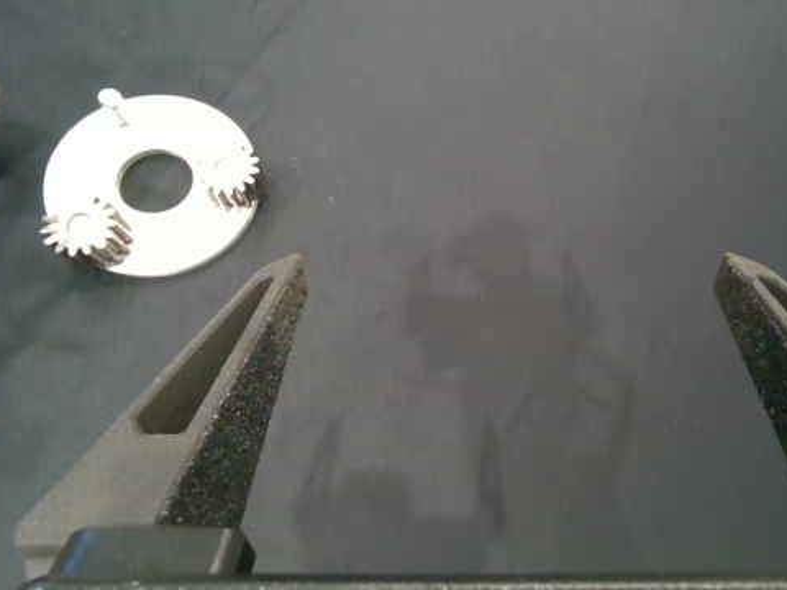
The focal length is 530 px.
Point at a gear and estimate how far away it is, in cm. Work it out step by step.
Location: (87, 231)
Opposite edges: (79, 212), (97, 262)
Apparent span = sqrt((97 - 79)**2 + (262 - 212)**2) = 53 px
True span ~ 3.3 cm
Depth = focal length * true span / apparent span = 530 * 3.3 / 53 = 33.0 cm
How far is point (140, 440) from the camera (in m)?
0.07
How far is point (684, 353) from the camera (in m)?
0.40
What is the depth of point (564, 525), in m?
0.35
